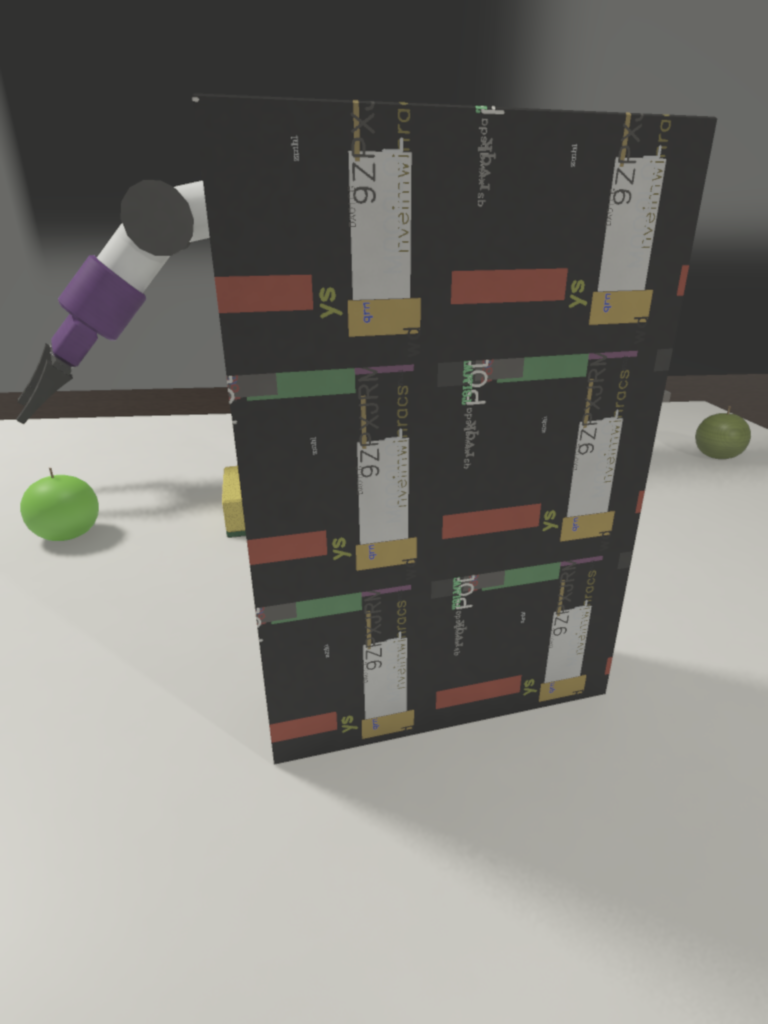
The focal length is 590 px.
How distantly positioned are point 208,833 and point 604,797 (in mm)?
199

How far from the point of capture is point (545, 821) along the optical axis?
0.29m

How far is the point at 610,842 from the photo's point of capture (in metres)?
0.28

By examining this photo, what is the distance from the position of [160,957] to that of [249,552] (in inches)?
6.52

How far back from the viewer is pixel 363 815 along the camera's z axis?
0.29m

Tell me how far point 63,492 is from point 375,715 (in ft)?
1.24

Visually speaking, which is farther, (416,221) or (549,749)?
(549,749)

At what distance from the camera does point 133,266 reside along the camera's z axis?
0.58 metres

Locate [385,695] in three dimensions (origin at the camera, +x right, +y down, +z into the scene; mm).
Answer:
(1, 100, 321)

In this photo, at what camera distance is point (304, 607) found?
28.4 centimetres

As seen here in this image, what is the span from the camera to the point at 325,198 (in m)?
0.21

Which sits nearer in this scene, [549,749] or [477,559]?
[477,559]

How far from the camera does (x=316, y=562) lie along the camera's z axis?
0.28 m

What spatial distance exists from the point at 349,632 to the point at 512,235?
0.20 metres

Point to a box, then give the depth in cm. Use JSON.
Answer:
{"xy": [441, 393], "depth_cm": 25.8}

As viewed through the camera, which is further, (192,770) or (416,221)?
(192,770)

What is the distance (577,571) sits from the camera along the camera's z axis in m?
0.32

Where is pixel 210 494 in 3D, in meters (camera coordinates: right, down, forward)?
(-0.195, -0.020, 0.663)
